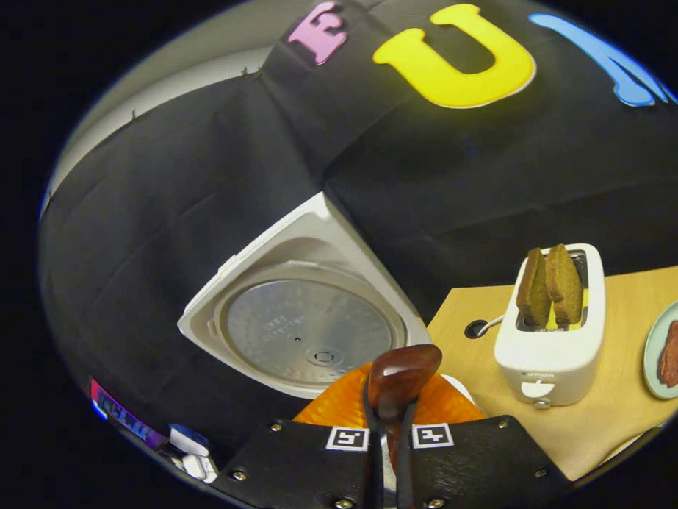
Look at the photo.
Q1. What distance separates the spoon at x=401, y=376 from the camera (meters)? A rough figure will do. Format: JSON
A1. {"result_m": 0.08}

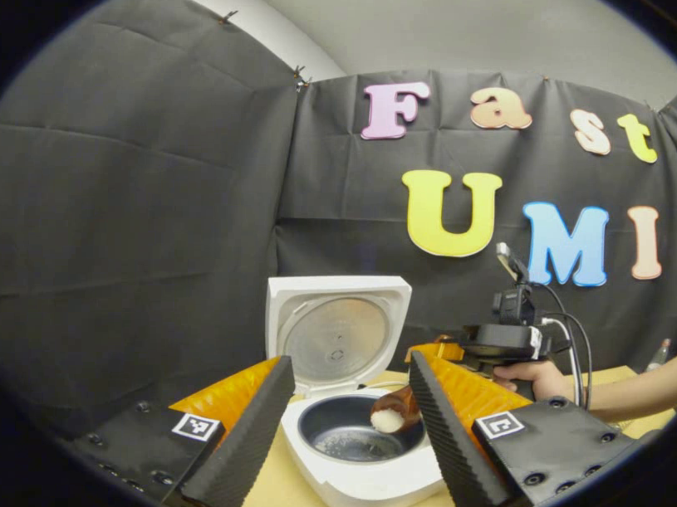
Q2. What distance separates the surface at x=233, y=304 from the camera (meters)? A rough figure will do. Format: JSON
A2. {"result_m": 0.92}

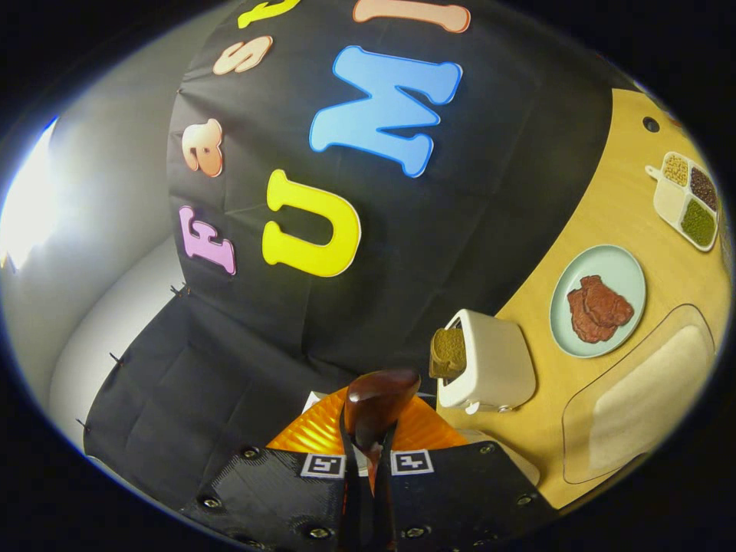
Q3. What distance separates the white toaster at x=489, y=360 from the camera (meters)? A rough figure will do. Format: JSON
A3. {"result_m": 0.36}

